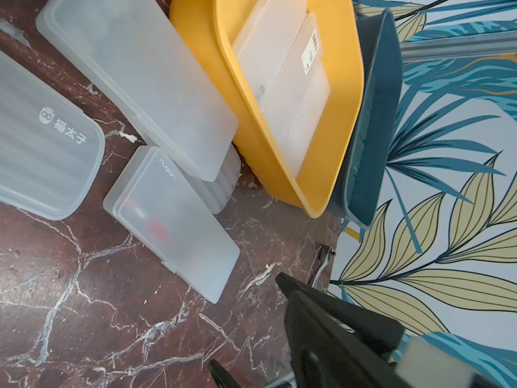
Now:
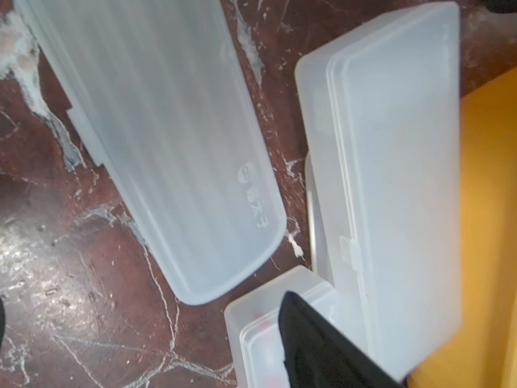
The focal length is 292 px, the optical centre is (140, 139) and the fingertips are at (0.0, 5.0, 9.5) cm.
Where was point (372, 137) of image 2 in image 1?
[107, 47]
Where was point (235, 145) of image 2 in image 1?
[32, 99]
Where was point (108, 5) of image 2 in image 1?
out of view
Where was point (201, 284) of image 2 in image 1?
[66, 201]
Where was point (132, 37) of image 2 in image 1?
out of view
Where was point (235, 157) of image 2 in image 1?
[34, 108]
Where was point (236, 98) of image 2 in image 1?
[11, 68]
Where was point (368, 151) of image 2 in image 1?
[110, 57]
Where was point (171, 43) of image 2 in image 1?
out of view
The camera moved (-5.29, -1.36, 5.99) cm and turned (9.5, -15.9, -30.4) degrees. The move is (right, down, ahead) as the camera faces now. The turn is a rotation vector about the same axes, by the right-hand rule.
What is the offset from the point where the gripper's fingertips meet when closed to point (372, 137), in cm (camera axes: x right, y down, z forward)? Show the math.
In image 1: (107, 47)
Lens distortion: small
With the camera's turn undone = (107, 47) rotated by (-9.5, 15.9, 30.4) degrees = (223, 112)
Parallax in x = 223 - 372 = -149 px
Pixels from centre = 223 - 140 = 83 px
Depth = (focal length · move right - pixels from centre · move ahead) / parallax = (292 · (-5.29) - 83 · 5.99) / (-149) = (-1544.68 - 497.17) / (-149) = -2041.85 / (-149) = 13.7 cm
Right of the camera = (x - centre x) · depth / focal length = (372 - 140) · 13.7 / 292 = 10.9 cm
Down from the camera = (y - centre y) · depth / focal length = (137 - 139) · 13.7 / 292 = -0.1 cm
From the fingertips = (right, down, depth) - fingertips = (10.9, -0.1, 13.7) - (0.0, 5.0, 9.5) = (10.9, -5.1, 4.2) cm
Would closing now pinch that exact spot? no
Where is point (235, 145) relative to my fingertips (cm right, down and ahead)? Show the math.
In image 1: (32, 99)
Lens distortion: small
With the camera's turn undone = (32, 99) rotated by (-9.5, 15.9, 30.4) degrees = (135, 121)
Parallax in x = 135 - 235 = -100 px
Pixels from centre = 135 - 140 = -5 px
Depth = (focal length · move right - pixels from centre · move ahead) / parallax = (292 · (-5.29) - (-5) · 5.99) / (-100) = (-1544.68 - (-29.95)) / (-100) = -1514.73 / (-100) = 15.1 cm
Right of the camera = (x - centre x) · depth / focal length = (235 - 140) · 15.1 / 292 = 4.9 cm
Down from the camera = (y - centre y) · depth / focal length = (145 - 139) · 15.1 / 292 = 0.3 cm
From the fingertips = (right, down, depth) - fingertips = (4.9, 0.3, 15.1) - (0.0, 5.0, 9.5) = (4.9, -4.7, 5.6) cm
Would closing now pinch that exact spot? no
